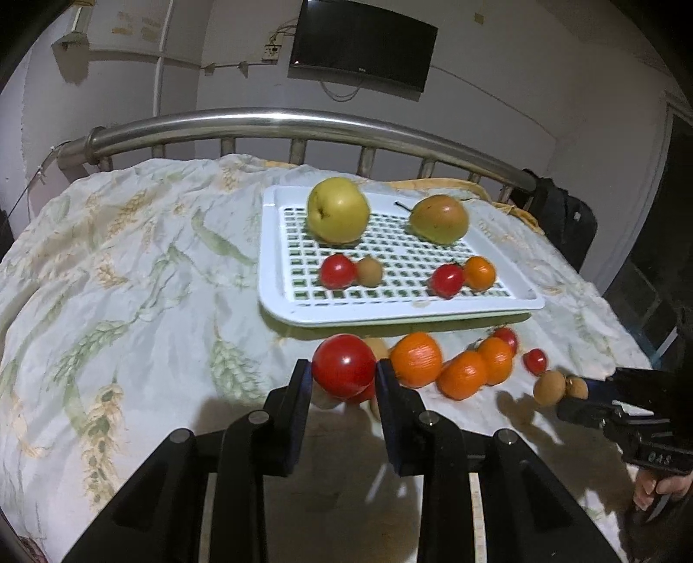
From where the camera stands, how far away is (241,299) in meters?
0.213

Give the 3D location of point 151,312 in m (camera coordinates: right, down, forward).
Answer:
(-0.156, 0.011, 0.177)

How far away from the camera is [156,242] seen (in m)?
0.236

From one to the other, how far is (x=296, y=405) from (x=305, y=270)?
16.9 centimetres

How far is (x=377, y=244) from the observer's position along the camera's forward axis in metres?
0.311

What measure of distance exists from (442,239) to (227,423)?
0.319 m

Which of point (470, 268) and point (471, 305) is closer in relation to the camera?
point (471, 305)

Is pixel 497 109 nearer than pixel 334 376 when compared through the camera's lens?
No

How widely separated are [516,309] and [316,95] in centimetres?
146.8

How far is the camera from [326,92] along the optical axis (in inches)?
44.51

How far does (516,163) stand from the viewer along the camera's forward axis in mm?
1560

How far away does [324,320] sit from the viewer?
17.0 cm

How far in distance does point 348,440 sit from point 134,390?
0.141 m

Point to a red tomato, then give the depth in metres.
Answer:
[343,366], 0.109 metres

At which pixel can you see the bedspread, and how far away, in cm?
[130,282], 19.2 cm

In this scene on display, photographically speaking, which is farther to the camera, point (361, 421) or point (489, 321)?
point (489, 321)

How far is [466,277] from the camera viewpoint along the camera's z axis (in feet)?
0.904

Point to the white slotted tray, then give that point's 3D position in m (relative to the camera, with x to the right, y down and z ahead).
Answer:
[277,299], at (-0.044, 0.001, 0.177)

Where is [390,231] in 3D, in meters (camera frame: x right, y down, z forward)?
(0.064, -0.089, 0.344)

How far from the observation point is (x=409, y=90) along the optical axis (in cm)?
116.4
